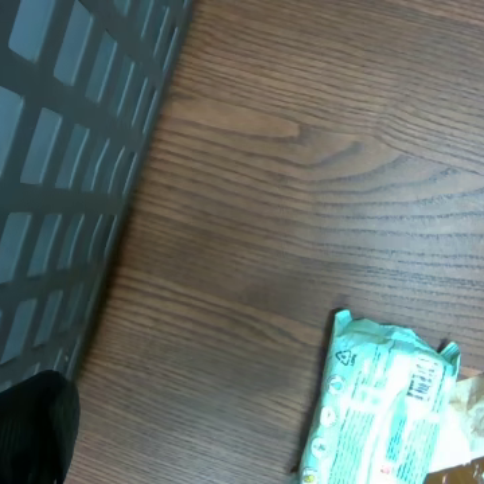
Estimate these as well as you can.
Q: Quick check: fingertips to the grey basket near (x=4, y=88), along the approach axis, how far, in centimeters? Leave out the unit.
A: 5.6
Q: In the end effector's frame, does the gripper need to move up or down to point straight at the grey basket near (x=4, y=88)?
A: up
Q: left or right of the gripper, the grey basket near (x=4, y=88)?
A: left
